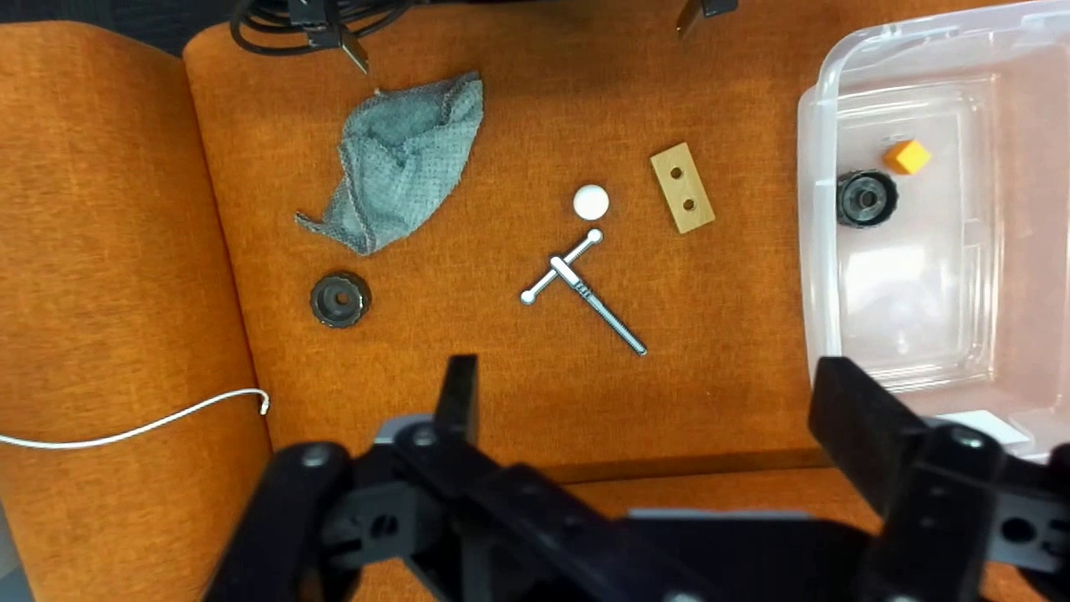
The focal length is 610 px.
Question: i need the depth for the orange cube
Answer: The depth is 61.9 centimetres.

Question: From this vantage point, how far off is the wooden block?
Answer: 65.3 centimetres, roughly.

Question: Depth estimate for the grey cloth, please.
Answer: Somewhere near 63.2 centimetres.

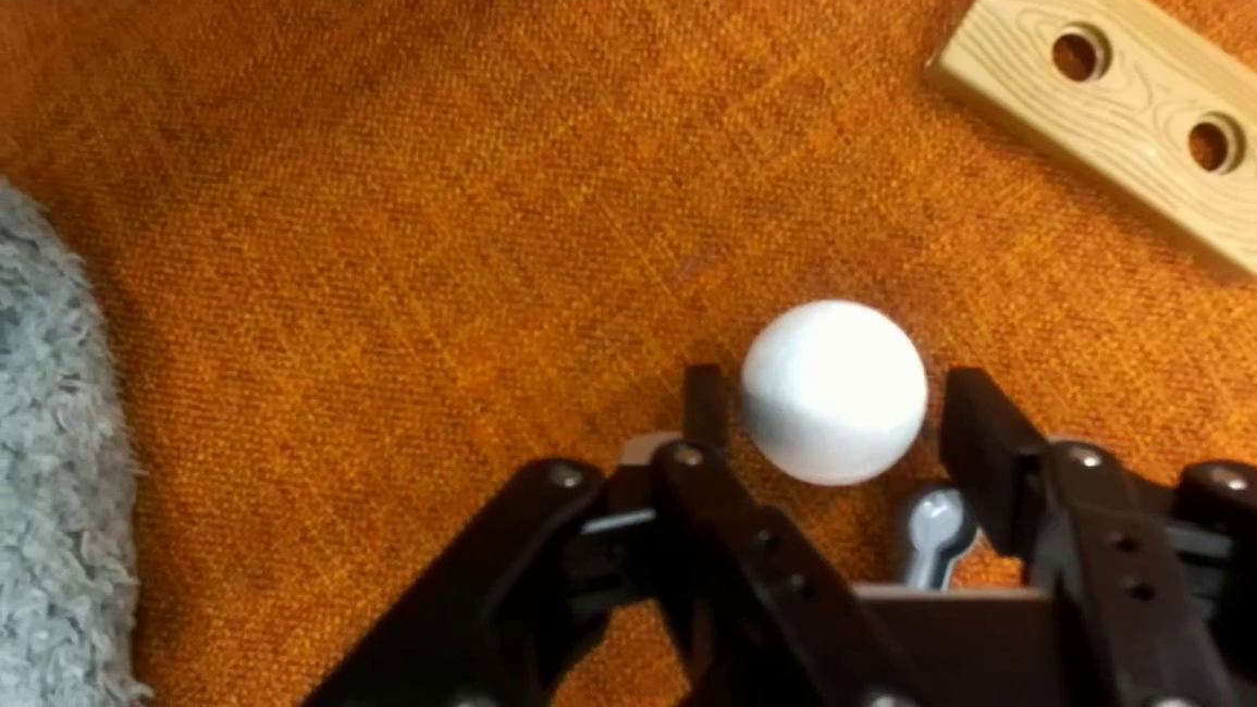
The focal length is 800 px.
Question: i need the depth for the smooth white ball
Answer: The depth is 15.3 centimetres.

